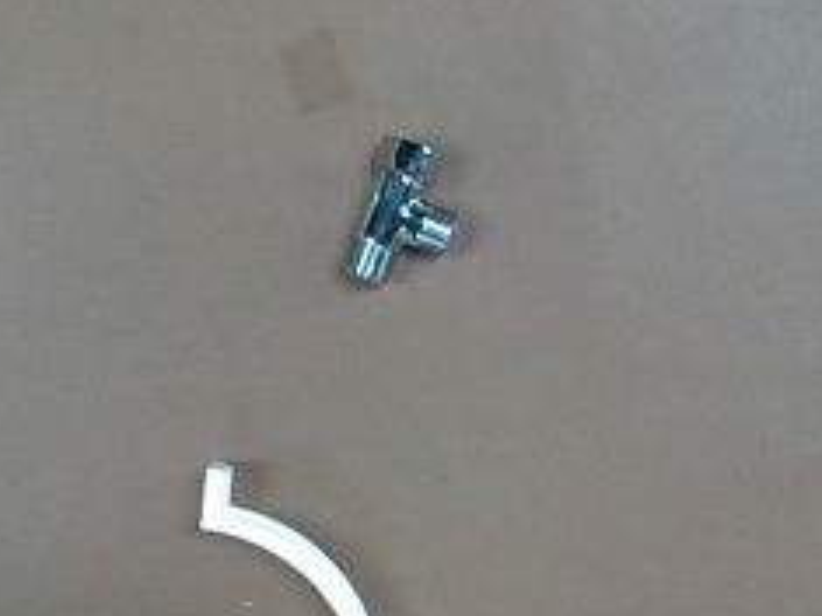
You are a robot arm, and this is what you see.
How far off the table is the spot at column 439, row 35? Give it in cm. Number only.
0.0
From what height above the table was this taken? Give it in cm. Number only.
56.5
